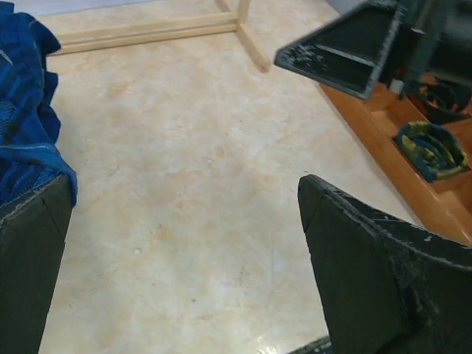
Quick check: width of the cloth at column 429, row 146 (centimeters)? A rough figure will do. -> 9 cm
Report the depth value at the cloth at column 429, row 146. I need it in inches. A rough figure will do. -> 22 in
